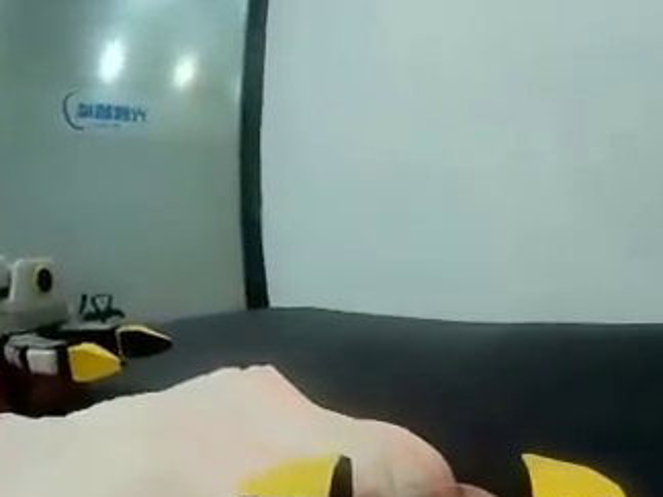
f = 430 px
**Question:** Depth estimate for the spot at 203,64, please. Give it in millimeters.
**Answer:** Around 1194mm.

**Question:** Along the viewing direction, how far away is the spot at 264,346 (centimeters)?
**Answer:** Close to 54.8cm.

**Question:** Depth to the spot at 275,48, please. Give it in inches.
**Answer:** I'd say 47.7in.

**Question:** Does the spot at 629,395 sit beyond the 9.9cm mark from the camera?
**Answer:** yes

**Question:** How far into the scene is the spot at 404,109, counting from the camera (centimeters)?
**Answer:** It's 80.1cm away.

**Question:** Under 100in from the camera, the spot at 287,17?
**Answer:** yes

